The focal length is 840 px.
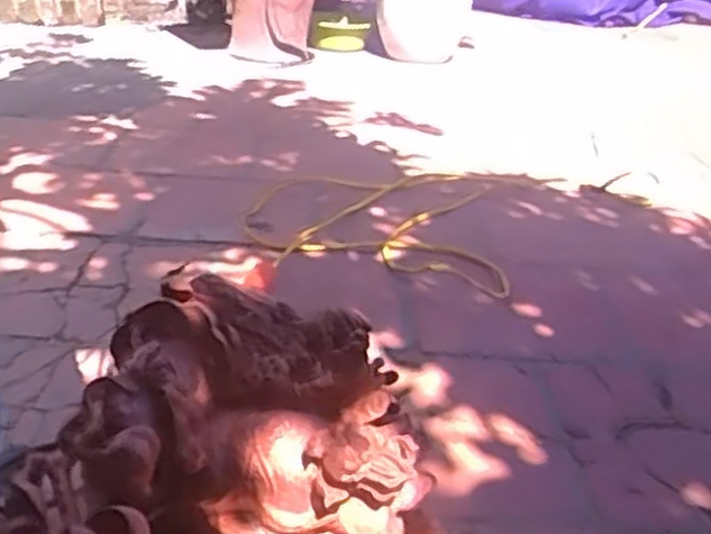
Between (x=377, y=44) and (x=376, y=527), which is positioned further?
(x=377, y=44)

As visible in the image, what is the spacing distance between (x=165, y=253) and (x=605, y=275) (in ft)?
2.42

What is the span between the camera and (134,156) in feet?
5.80

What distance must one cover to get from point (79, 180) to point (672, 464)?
118.2 centimetres

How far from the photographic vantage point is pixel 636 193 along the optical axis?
1729mm

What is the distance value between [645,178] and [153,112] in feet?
3.80

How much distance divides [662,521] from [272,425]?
560mm

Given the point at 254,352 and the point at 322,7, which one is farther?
the point at 322,7

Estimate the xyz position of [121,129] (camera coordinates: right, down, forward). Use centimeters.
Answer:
(-53.4, -31.3, 189.1)

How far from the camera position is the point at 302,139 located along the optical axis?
1.98 meters

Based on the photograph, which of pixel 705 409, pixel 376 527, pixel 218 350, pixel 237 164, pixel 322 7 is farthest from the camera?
pixel 322 7

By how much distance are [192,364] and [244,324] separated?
6.2cm

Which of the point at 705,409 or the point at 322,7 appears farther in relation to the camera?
the point at 322,7

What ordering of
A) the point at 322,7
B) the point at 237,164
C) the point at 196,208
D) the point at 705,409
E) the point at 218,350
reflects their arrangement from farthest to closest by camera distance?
the point at 322,7
the point at 237,164
the point at 196,208
the point at 705,409
the point at 218,350

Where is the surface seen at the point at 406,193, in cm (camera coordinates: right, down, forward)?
(10.0, -14.5, 167.2)

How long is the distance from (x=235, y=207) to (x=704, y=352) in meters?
0.83

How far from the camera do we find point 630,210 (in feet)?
5.54

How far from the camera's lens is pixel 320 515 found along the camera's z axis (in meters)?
0.49

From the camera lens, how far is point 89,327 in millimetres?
1177

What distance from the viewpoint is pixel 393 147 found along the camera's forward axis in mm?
1984

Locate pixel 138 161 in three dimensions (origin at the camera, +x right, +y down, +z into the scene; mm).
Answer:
(-459, -224, 1753)

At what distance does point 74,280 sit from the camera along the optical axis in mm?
1291

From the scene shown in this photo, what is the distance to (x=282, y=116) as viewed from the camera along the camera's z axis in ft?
7.05
